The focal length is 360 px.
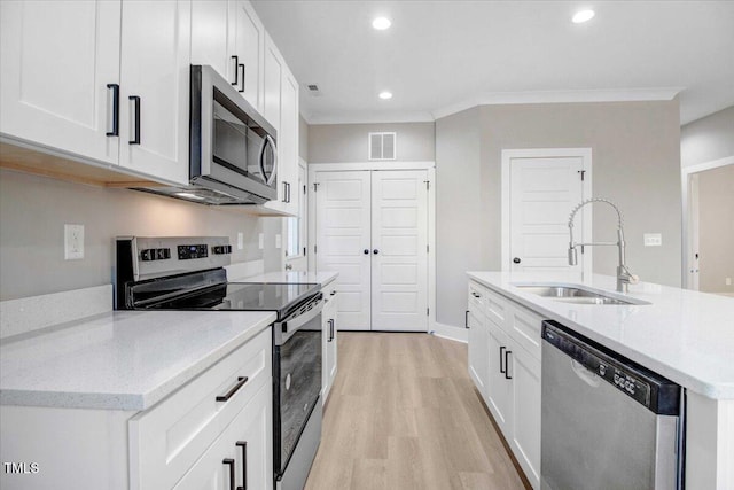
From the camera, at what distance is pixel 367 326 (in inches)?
183

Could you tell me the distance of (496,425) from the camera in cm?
224

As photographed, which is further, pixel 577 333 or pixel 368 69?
pixel 368 69

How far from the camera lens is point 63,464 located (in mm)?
648

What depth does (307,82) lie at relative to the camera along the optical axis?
3666 mm

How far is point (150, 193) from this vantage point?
61.4 inches

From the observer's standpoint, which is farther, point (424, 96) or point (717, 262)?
point (717, 262)

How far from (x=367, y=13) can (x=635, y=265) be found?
3.76m

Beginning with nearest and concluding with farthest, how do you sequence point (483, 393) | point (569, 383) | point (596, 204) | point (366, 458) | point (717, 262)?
point (569, 383) → point (366, 458) → point (483, 393) → point (596, 204) → point (717, 262)

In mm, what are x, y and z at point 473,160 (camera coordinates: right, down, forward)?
(1192, -954, 4102)

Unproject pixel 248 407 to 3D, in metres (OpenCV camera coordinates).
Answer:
(-0.36, 0.49, 1.09)

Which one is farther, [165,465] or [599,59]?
[599,59]

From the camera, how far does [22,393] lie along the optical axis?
636mm

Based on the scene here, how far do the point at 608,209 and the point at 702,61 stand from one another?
1.48 m

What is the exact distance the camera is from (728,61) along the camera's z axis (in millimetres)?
3258

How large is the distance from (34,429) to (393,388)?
96.8 inches

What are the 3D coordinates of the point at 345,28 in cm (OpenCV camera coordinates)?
(-16, -163, 274)

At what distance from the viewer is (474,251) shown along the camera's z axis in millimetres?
4129

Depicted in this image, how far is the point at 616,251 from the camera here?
394cm

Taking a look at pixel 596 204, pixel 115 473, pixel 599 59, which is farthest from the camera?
pixel 596 204

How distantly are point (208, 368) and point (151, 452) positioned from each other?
0.72 feet

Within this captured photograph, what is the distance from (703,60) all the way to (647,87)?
1.91 ft

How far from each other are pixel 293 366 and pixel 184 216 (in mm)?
967
